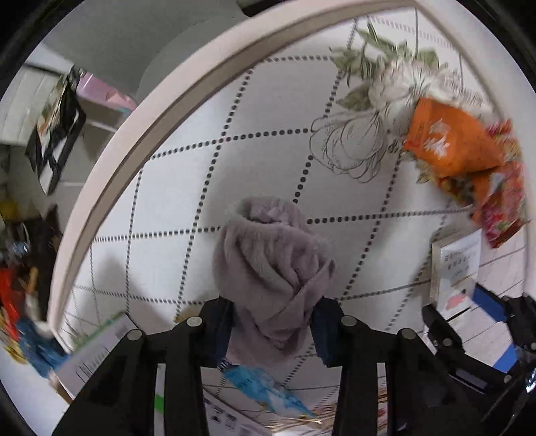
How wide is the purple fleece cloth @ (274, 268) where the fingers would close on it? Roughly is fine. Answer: 5 centimetres.
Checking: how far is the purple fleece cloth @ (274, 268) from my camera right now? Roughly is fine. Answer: 9 centimetres.
